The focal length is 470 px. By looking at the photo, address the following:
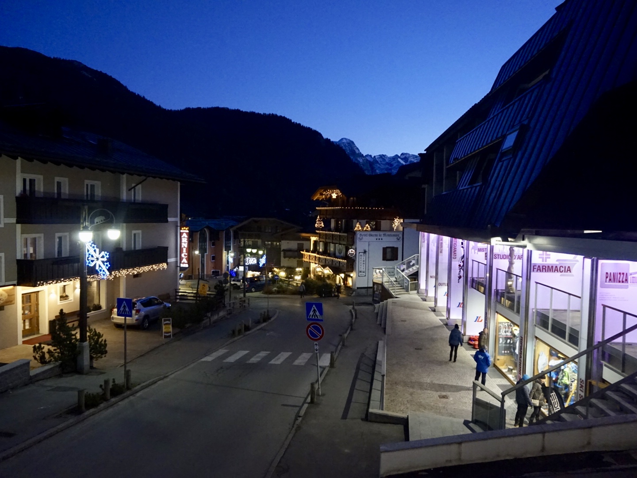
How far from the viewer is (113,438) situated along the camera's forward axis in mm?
10792

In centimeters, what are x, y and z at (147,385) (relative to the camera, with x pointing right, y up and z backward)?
(-554, -475, -1526)

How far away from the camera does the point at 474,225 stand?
625 inches

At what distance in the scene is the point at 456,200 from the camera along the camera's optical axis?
811 inches

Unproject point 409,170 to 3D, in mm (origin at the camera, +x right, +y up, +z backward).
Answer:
(8997, 6757, -46663)

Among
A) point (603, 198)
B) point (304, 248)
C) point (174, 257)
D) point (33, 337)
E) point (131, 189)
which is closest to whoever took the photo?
point (603, 198)

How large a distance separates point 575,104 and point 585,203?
2.56 m

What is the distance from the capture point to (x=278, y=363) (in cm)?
1963

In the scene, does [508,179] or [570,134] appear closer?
[570,134]

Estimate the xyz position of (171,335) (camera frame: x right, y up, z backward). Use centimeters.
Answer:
(-742, -487, -2377)

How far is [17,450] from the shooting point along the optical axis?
972 cm

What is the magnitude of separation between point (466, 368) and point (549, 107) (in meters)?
9.06

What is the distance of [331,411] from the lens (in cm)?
1331

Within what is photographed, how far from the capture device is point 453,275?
80.6ft

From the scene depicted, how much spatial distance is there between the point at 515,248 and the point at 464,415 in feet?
19.6

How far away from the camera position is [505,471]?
7263mm

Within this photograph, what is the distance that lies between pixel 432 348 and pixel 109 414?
496 inches

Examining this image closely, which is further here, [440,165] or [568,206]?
[440,165]

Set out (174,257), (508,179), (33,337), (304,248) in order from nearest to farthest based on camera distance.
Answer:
(508,179) → (33,337) → (174,257) → (304,248)

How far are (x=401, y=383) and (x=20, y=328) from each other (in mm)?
17262

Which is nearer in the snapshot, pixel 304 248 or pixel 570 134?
pixel 570 134

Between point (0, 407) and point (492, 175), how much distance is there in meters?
16.0

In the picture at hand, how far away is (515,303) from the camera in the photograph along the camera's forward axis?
15.0 m
